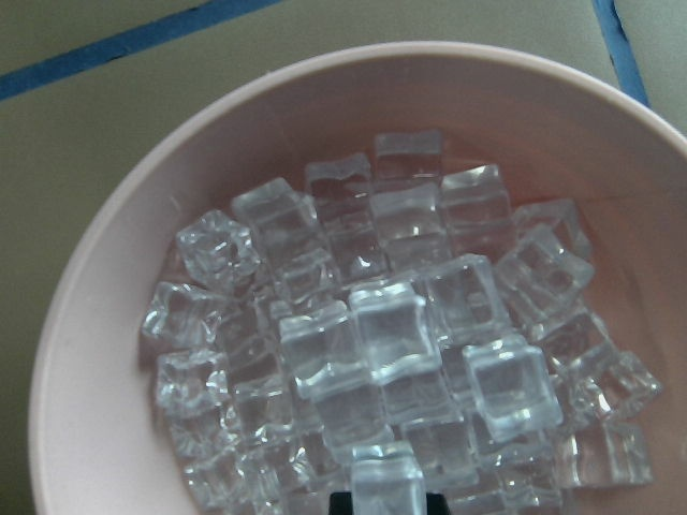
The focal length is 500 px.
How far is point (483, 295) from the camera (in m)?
0.168
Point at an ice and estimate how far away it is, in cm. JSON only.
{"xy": [388, 483], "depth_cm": 12.8}
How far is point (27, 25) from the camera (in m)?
0.216
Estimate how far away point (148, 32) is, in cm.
21.7
